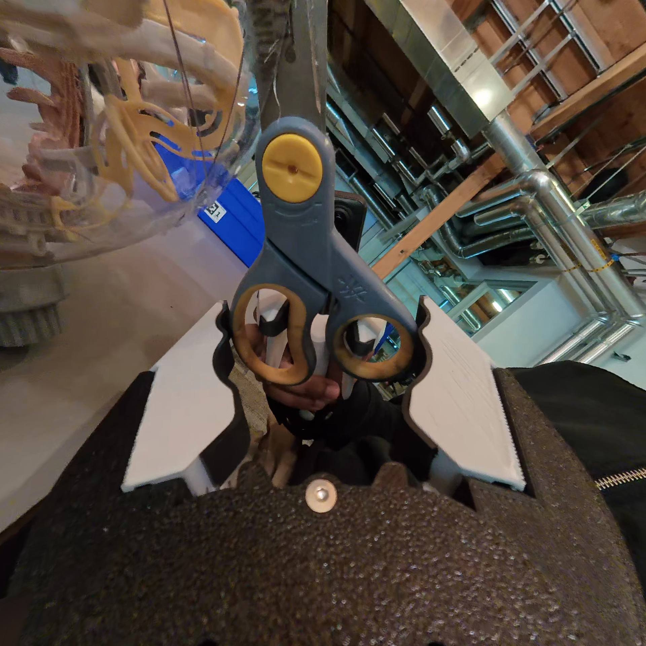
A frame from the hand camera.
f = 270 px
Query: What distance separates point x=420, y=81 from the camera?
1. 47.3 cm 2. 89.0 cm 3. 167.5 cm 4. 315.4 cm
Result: 4
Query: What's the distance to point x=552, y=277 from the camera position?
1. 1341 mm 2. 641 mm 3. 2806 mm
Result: 3
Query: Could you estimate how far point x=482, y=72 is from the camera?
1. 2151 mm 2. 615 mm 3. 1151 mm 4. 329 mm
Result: 1
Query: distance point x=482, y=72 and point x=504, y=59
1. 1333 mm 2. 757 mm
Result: 2
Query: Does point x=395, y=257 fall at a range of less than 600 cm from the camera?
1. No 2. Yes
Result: 2
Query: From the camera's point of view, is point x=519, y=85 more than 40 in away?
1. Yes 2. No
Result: 1
